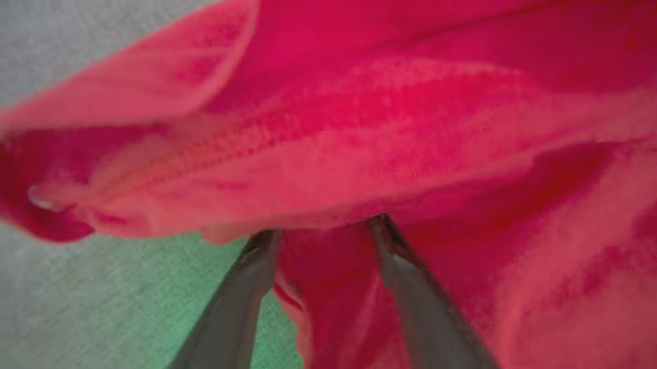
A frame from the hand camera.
Work out how far the surface at (100, 332) is from the camera's viewpoint. Give it in inches. 3.4 inches
For this image, determine the depth of the surface at (53, 45). Give it in inches. 3.4 inches
Estimate the distance from the camera to the surface at (90, 334). Give it in inches. 3.4 inches
What is the depth value of the surface at (51, 339) in inches? 3.3 inches
